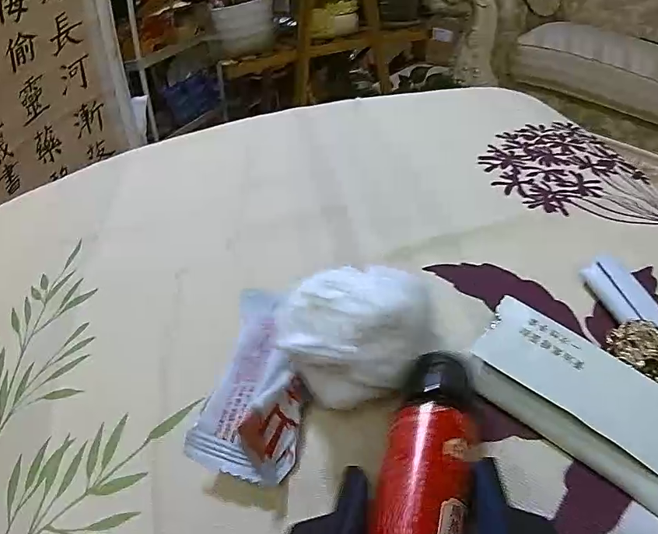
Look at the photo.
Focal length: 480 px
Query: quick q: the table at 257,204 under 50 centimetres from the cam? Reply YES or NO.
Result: YES.
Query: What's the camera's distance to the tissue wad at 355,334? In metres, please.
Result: About 0.120 metres.
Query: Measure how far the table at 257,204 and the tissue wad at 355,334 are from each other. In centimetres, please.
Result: About 14.1 centimetres.
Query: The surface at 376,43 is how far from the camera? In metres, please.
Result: About 1.134 metres.
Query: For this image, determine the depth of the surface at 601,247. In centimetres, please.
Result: About 19.0 centimetres.
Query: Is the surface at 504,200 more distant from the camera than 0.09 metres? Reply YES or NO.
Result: YES.
